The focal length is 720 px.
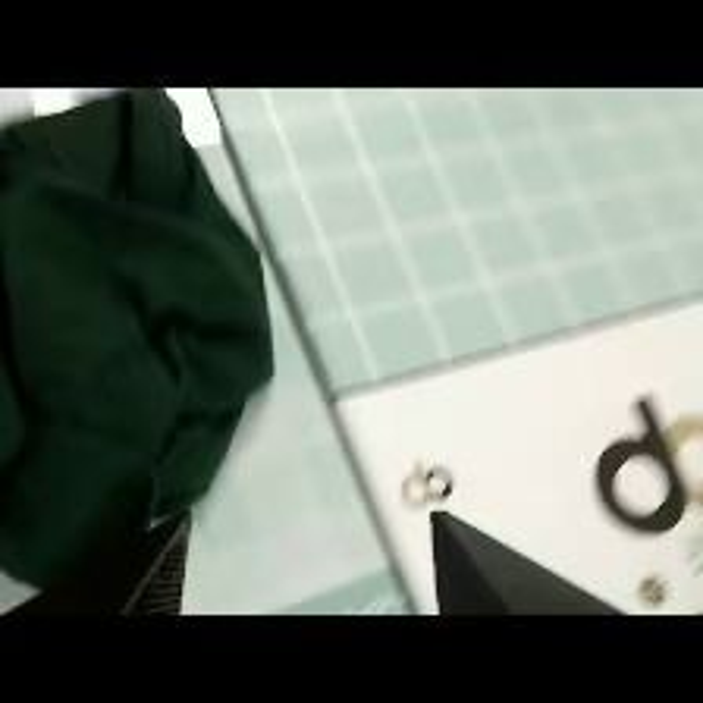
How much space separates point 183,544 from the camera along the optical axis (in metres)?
0.18

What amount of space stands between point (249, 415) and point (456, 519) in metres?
0.25

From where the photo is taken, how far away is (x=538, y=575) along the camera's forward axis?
15.0 cm

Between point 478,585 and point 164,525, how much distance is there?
0.253 feet

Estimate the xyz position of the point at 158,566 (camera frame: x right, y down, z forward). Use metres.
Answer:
(-0.033, 0.039, 0.161)

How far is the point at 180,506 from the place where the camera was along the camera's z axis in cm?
39.1

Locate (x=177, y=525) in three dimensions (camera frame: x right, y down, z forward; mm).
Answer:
(-32, 34, 181)

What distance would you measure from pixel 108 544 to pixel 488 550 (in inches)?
9.59

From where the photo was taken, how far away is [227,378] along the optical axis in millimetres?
411

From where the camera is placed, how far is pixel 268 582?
40.0 cm

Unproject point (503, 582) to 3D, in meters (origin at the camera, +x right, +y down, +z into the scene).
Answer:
(0.040, 0.039, 0.147)

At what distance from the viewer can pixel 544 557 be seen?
1.487 ft

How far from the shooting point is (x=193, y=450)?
393 millimetres

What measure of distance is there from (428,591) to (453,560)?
10.32 inches

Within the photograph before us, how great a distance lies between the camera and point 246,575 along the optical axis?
1.307ft

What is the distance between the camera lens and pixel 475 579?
0.16 metres
